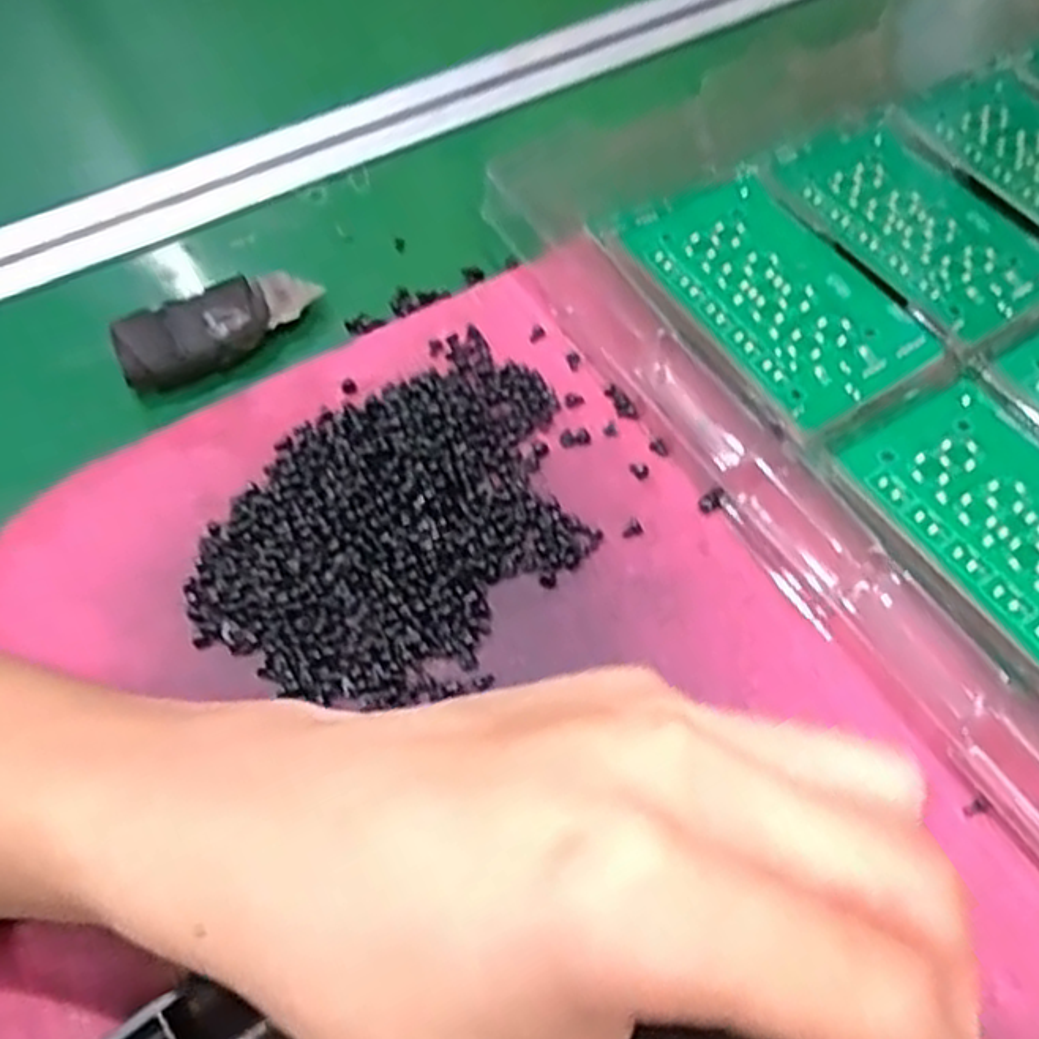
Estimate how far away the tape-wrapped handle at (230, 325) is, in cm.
39.6
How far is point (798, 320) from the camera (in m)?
0.369
